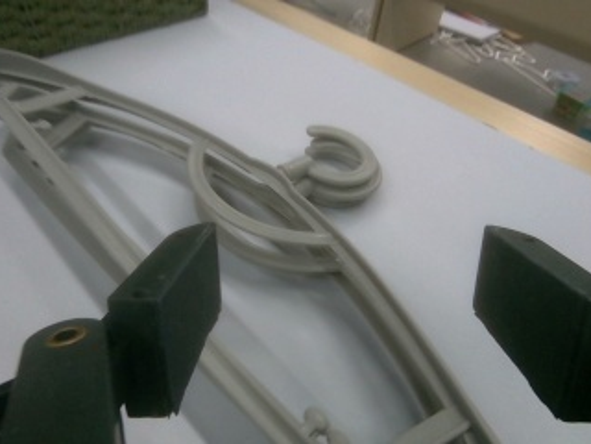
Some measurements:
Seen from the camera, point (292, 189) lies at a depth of 25.4 cm.
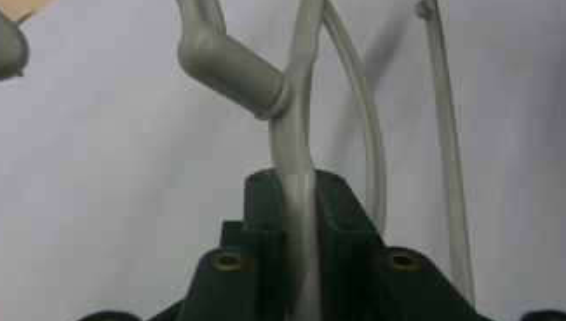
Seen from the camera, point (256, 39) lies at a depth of 30.6 cm.
